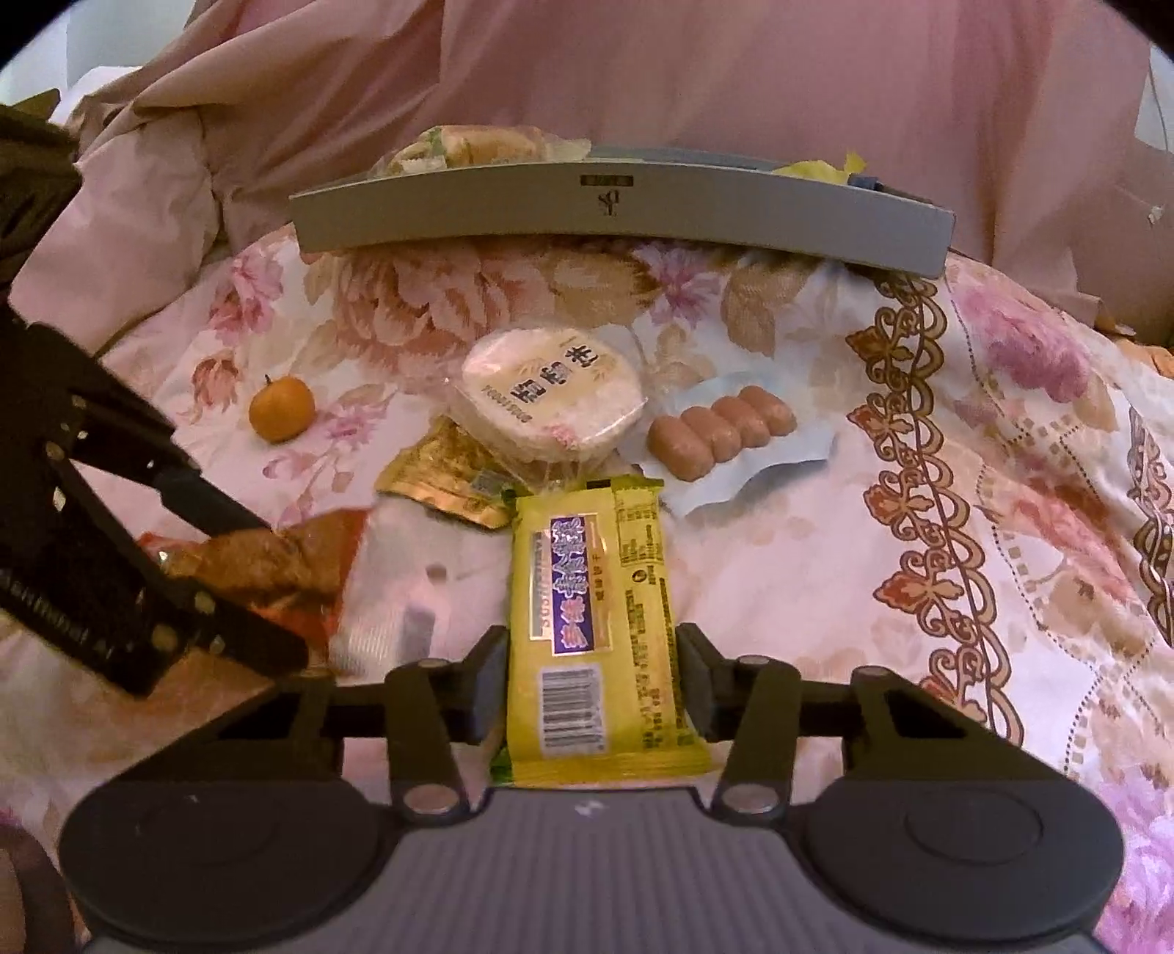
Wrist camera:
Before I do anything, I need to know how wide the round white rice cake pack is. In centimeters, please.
7.4 centimetres.
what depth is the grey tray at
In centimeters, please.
22.2 centimetres.
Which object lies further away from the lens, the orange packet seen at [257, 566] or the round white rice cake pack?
The round white rice cake pack.
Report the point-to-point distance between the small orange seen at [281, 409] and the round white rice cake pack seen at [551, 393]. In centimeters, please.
14.3 centimetres.
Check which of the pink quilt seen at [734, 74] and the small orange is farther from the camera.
The pink quilt.
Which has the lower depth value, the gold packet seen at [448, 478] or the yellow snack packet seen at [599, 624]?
The yellow snack packet.
